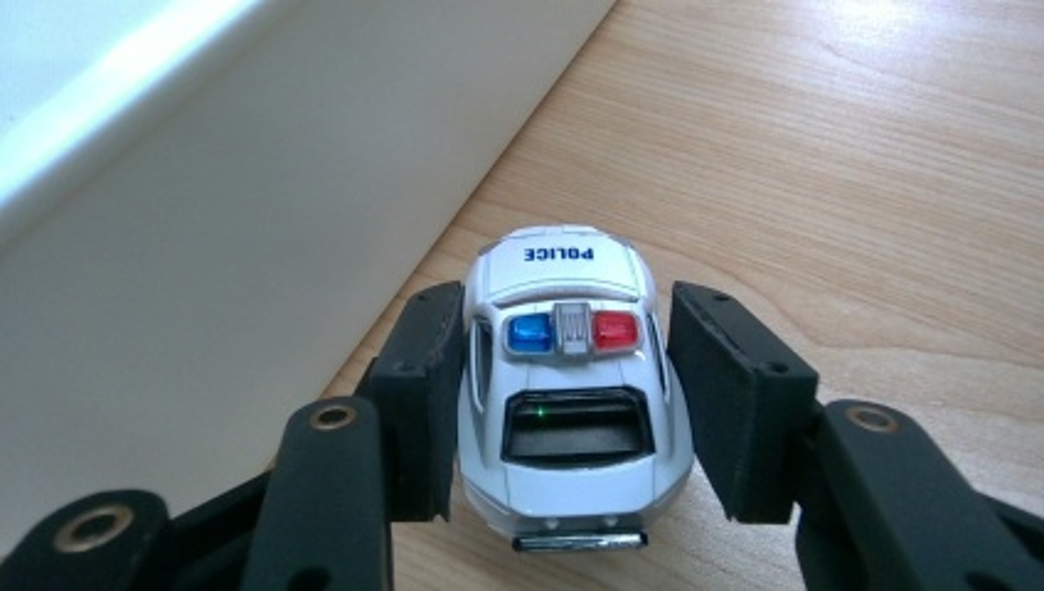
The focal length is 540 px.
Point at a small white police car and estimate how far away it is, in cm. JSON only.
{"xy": [574, 439], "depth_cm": 7.6}
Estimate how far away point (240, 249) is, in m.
0.093
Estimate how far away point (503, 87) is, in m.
0.150
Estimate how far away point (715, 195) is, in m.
0.158
